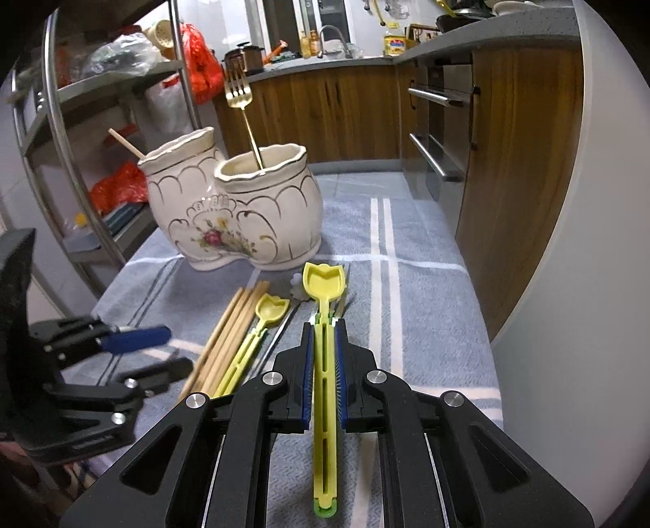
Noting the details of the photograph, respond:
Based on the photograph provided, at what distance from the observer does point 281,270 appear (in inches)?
9.03

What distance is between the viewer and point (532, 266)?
278mm

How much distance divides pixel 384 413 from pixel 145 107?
133.2 cm

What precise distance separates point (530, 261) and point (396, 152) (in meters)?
1.42

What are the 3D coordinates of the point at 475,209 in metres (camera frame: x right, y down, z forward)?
(0.342, -0.135, 0.488)

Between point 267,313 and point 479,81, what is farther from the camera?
point 479,81

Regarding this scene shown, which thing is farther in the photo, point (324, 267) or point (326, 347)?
point (324, 267)

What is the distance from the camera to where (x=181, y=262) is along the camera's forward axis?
263mm

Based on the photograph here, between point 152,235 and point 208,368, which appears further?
point 152,235

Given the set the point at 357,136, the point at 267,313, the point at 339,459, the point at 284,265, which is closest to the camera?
the point at 339,459

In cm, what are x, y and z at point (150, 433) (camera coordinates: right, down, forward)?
(-4.9, 4.6, 4.5)

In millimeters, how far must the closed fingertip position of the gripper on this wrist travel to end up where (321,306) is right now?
17

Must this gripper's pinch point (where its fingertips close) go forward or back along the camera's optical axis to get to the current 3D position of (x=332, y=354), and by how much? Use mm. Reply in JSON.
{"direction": "back", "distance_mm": 21}

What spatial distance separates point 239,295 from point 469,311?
7.54 inches

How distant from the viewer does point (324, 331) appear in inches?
4.80

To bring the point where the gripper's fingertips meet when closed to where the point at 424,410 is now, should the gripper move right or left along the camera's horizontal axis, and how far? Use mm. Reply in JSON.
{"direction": "right", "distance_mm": 30}

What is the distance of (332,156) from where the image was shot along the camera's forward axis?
5.065ft

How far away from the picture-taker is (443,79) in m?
0.50

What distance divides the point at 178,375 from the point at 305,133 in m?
1.61

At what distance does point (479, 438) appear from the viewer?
48mm

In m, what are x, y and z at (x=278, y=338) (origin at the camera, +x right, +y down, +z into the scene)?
(-0.035, 0.051, 0.176)

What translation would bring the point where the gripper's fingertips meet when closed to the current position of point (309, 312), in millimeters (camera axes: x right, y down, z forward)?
(-13, -2, 62)

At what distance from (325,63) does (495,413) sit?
1625 millimetres

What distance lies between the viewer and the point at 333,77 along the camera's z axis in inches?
46.07

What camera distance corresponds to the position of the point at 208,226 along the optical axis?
0.20 metres

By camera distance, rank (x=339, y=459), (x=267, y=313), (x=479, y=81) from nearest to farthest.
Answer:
(x=339, y=459) → (x=267, y=313) → (x=479, y=81)

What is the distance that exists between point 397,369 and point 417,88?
1.09 m
